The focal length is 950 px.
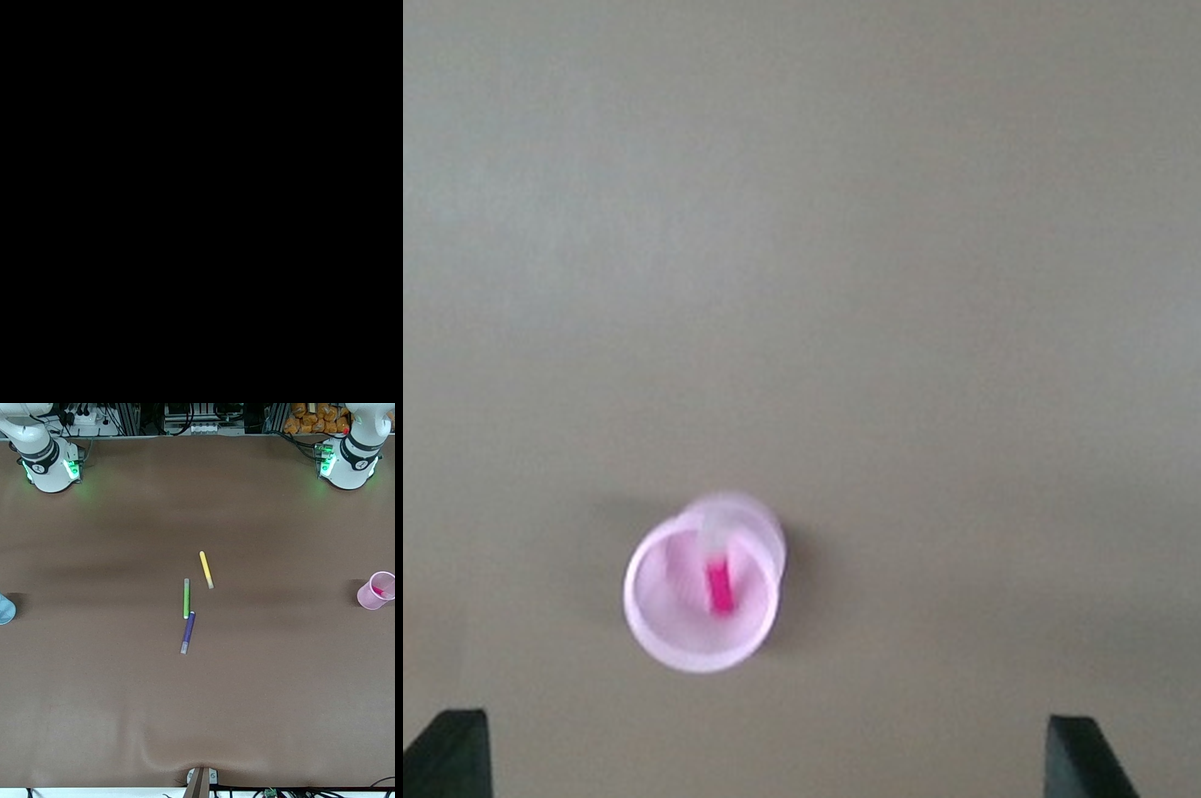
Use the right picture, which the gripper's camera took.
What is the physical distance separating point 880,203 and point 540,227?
23.0 centimetres

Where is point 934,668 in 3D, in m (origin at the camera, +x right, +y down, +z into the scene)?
(0.092, 0.186, 0.645)

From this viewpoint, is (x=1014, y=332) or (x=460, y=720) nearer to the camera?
(x=460, y=720)

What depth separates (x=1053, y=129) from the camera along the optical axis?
24.38 inches

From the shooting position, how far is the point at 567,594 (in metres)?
0.657

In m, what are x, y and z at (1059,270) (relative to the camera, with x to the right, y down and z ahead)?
(0.171, -0.085, 0.625)

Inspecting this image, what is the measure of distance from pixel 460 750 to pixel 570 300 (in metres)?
0.531

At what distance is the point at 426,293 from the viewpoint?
65.1cm

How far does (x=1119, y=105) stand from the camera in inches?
24.24

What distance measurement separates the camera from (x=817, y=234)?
63.3cm

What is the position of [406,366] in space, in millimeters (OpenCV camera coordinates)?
(-271, -22, 654)

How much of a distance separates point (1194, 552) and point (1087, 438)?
0.353ft

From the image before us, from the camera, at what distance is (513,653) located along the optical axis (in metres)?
0.662

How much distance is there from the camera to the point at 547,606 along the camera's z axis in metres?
0.659

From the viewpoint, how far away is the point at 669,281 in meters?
0.641

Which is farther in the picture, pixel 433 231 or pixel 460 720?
pixel 433 231

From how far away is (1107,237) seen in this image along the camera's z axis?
621 millimetres

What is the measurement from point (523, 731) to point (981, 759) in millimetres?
322

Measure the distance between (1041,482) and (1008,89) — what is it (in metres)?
0.263

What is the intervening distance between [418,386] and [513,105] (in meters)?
0.201

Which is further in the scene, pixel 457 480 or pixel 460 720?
pixel 457 480
